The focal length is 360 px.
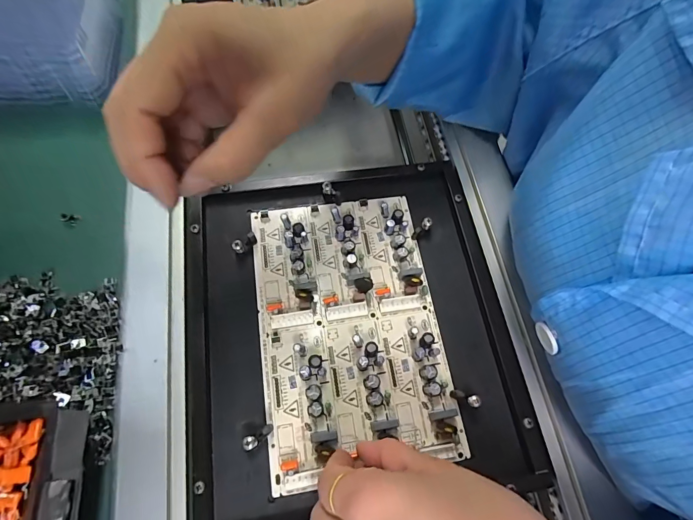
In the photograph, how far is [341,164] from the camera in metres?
0.476

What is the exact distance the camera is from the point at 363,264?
30.1 cm

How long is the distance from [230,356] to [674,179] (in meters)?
0.274

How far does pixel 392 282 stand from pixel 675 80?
0.660ft

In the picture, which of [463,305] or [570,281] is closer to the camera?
[570,281]

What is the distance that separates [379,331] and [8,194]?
32.6cm

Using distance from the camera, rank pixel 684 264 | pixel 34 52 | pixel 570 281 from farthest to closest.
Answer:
pixel 34 52 → pixel 570 281 → pixel 684 264

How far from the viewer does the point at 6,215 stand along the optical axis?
0.986ft

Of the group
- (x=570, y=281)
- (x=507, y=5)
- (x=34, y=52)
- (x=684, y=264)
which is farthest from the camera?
(x=34, y=52)

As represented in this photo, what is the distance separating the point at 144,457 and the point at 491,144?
379 millimetres

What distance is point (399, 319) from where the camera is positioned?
28.7 cm

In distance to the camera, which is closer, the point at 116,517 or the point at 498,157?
the point at 116,517

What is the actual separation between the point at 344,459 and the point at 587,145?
0.742 feet

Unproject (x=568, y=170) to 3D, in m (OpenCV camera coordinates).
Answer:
(0.128, -0.052, 0.210)

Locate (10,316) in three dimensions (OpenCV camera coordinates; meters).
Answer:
(-0.235, 0.040, 0.255)

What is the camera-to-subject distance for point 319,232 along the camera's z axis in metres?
0.310

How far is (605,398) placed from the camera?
19.2 centimetres

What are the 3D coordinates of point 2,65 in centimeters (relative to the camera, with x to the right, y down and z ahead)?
(-27.5, -15.5, 29.1)

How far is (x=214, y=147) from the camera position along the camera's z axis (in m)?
0.168

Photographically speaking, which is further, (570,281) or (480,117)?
(480,117)

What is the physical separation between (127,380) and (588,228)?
0.307 m

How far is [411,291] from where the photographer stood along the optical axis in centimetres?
28.9

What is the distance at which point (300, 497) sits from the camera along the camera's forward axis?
0.239 meters
